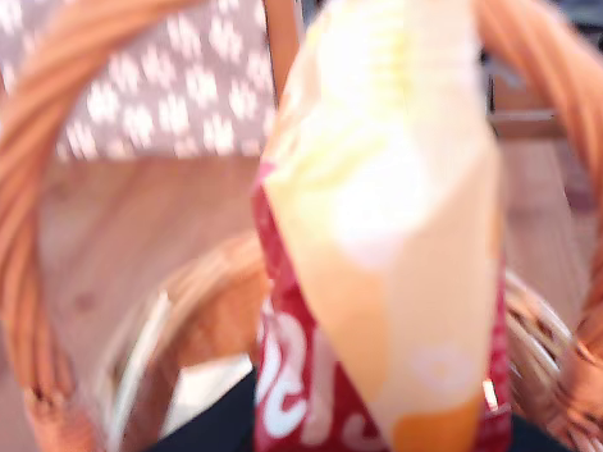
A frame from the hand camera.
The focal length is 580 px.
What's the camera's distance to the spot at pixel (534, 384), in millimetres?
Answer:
201 millimetres
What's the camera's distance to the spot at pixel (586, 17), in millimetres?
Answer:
2446 millimetres
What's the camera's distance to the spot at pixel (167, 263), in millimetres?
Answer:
459 millimetres
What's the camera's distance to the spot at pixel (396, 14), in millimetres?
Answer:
76 millimetres
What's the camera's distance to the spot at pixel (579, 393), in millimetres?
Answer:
170 millimetres
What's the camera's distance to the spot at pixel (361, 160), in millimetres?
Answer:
67 millimetres
